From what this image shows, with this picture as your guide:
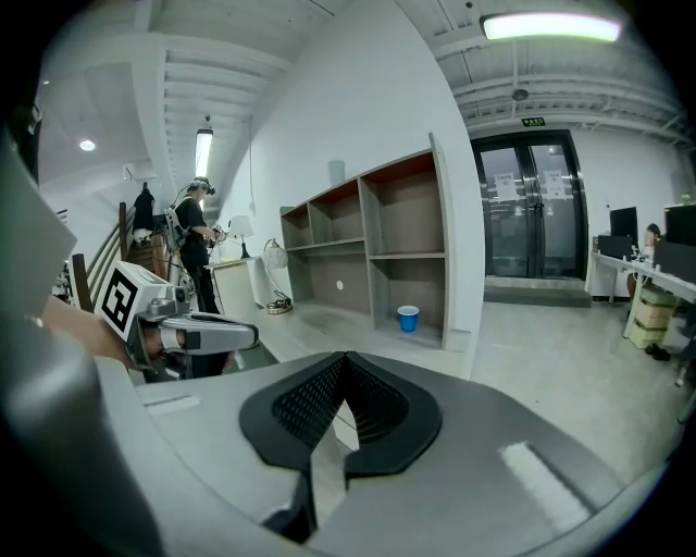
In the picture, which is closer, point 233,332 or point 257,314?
point 233,332

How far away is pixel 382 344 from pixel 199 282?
1.607 m

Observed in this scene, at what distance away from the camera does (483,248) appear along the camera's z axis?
16.14 inches

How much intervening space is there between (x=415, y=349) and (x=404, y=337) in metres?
0.075

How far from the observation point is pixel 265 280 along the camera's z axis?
5.189 ft

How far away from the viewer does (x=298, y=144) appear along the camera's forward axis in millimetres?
893

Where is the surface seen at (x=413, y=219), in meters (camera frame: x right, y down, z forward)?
(0.228, -0.196, 0.535)

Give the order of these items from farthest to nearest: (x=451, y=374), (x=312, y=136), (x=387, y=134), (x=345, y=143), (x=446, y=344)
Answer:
(x=312, y=136), (x=345, y=143), (x=387, y=134), (x=446, y=344), (x=451, y=374)

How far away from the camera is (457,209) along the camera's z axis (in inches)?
17.16

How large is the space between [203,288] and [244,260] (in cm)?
53.5

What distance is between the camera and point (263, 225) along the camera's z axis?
1460 mm

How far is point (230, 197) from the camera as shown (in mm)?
2306

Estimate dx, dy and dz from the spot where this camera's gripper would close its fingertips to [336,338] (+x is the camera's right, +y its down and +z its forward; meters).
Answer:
(-0.036, 0.177, 0.462)

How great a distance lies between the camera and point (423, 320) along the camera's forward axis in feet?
1.935

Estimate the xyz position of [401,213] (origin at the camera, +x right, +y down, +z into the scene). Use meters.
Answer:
(0.194, -0.224, 0.560)

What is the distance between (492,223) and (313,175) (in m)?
2.718

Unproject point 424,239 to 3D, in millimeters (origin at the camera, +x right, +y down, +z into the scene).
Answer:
(261, -121, 526)

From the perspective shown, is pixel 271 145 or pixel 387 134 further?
pixel 271 145

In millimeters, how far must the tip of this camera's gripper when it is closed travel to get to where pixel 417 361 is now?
397

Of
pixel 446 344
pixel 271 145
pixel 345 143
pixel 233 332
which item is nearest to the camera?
pixel 233 332

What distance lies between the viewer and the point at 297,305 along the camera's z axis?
961 millimetres

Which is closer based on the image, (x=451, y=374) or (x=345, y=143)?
(x=451, y=374)

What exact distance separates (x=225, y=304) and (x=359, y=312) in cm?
112.6

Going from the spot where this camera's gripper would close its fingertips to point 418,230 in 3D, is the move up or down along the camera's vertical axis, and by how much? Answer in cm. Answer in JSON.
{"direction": "up", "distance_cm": 21.0}

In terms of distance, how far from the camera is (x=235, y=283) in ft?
3.938

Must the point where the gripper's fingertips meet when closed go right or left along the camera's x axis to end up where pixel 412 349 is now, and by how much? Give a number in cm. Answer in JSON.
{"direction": "right", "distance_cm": 20.2}

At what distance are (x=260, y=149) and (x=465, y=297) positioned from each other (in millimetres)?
2036
